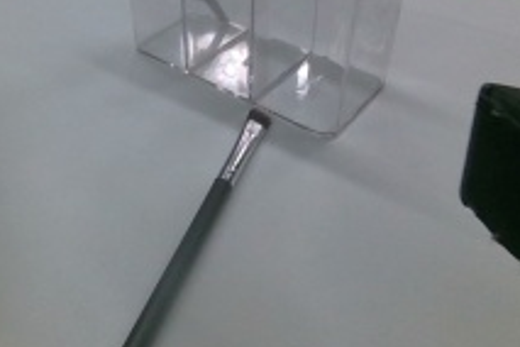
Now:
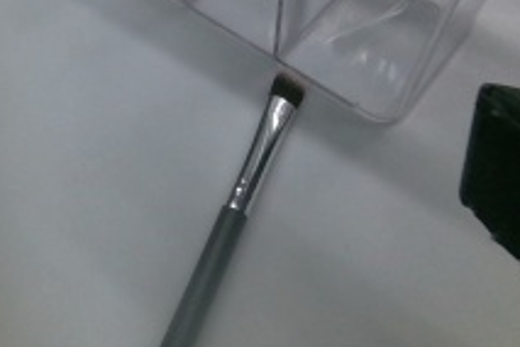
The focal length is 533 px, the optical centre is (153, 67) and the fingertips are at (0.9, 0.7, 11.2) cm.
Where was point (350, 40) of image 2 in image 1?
[300, 91]
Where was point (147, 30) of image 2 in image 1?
[157, 91]
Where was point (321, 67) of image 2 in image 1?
[282, 106]
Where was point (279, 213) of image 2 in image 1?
[253, 195]
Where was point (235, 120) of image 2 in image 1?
[220, 140]
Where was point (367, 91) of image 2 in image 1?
[314, 119]
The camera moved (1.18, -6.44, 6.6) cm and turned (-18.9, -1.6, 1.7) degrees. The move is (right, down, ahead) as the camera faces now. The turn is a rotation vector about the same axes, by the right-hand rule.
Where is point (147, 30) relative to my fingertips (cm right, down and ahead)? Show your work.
Same point in image 1: (157, 91)
Lens distortion: small
Corrected for the turn = (157, 91) rotated by (18.9, 1.6, -1.7) degrees = (171, -89)
Disparity in y = -89 - 30 = -119 px
Pixels from centre = -89 - 67 = -156 px
Depth = (focal length × move down - pixels from centre × move ahead) / disparity = (533 × (-6.44) - (-156) × 6.6) / (-119) = (-3432.52 - (-1029.6)) / (-119) = -2402.92 / (-119) = 20.2 cm
Right of the camera = (x - centre x) × depth / focal length = (147 - 153) × 20.2 / 533 = -0.2 cm
Down from the camera = (y - centre y) × depth / focal length = (30 - 67) × 20.2 / 533 = -1.4 cm
From the fingertips = (right, down, depth) - fingertips = (-0.2, -1.4, 20.2) - (0.9, 0.7, 11.2) = (-1.1, -2.1, 9.0) cm
Is that point where the fingertips would close? no
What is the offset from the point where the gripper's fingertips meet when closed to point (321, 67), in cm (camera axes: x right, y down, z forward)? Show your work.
Same point in image 1: (282, 106)
Lens distortion: small
Corrected for the turn = (282, 106) rotated by (18.9, 1.6, -1.7) degrees = (301, -78)
Disparity in y = -78 - 67 = -145 px
Pixels from centre = -78 - 67 = -145 px
Depth = (focal length × move down - pixels from centre × move ahead) / disparity = (533 × (-6.44) - (-145) × 6.6) / (-145) = (-3432.52 - (-957)) / (-145) = -2475.52 / (-145) = 17.1 cm
Right of the camera = (x - centre x) × depth / focal length = (321 - 153) × 17.1 / 533 = 5.4 cm
Down from the camera = (y - centre y) × depth / focal length = (67 - 67) × 17.1 / 533 = 0.0 cm
From the fingertips = (right, down, depth) - fingertips = (5.4, 0.0, 17.1) - (0.9, 0.7, 11.2) = (4.5, -0.7, 5.9) cm
Is that point where the fingertips would close? no
